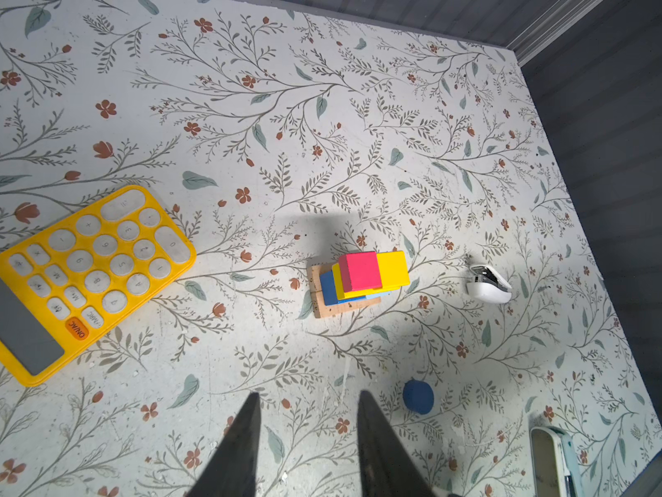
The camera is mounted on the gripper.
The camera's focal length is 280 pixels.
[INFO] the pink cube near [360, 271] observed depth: 236 mm.
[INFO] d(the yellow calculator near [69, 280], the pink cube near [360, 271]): 225 mm.
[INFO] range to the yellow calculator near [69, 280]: 194 mm.
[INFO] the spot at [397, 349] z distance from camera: 323 mm.
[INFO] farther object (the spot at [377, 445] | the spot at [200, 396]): The spot at [200, 396].
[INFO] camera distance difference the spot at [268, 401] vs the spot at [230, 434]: 178 mm.
